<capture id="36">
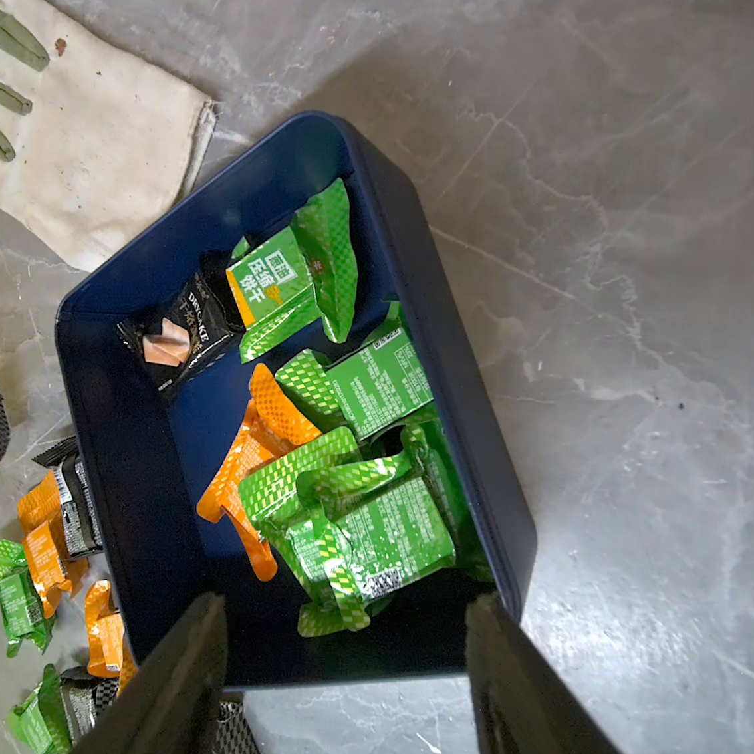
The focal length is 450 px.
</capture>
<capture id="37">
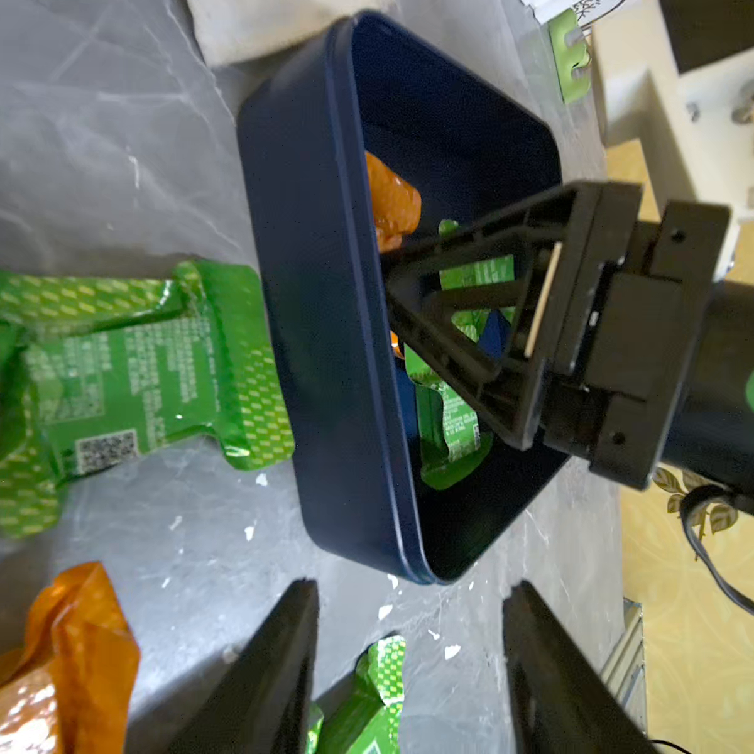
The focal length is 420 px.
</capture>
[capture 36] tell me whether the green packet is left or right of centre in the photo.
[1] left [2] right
1
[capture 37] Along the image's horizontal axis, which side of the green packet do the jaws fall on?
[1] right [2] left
1
